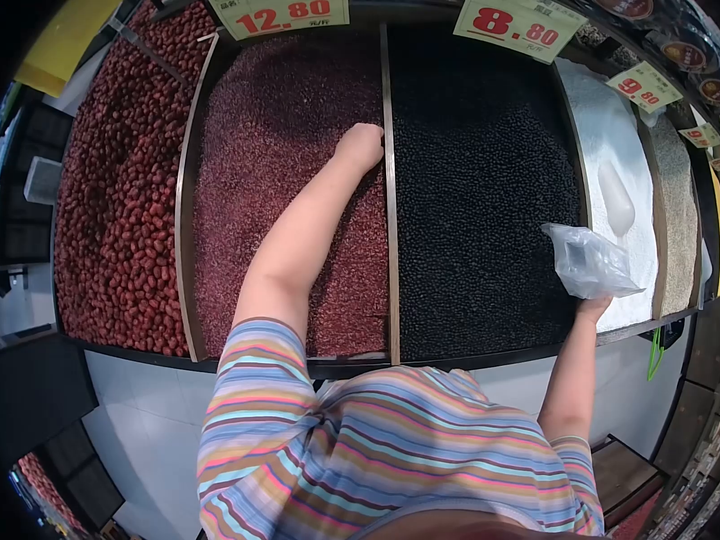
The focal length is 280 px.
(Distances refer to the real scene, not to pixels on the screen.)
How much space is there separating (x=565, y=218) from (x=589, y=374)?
0.289m

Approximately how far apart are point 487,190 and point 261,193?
39.0 cm

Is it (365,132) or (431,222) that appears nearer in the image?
(365,132)

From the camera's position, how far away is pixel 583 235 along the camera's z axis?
31.2 centimetres

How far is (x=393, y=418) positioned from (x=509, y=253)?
1.118 ft

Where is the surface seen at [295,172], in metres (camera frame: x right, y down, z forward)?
(-0.118, -0.174, 0.466)

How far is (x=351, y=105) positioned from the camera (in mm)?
457

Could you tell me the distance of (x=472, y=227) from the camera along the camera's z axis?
1.434 ft

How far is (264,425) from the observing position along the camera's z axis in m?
0.179

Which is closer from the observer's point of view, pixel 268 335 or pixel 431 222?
pixel 268 335

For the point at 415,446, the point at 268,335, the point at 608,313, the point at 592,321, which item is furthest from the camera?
the point at 608,313

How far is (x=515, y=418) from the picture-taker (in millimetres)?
252

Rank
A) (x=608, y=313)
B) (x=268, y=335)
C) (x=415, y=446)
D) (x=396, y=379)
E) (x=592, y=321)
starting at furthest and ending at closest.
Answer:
(x=608, y=313)
(x=592, y=321)
(x=396, y=379)
(x=268, y=335)
(x=415, y=446)

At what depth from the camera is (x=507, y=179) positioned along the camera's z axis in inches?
15.92

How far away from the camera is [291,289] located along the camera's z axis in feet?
1.024

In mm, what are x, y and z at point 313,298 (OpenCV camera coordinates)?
(-82, 50, 480)

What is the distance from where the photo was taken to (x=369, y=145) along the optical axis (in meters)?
0.390

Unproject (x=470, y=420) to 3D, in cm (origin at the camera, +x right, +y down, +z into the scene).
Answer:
(12.0, 16.7, 25.7)

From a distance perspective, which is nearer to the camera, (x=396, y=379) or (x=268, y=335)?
(x=268, y=335)

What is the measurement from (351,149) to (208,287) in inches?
13.82

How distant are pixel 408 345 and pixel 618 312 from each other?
1.835 ft

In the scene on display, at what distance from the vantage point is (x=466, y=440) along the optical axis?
21.7 centimetres

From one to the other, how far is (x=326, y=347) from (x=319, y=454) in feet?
1.130
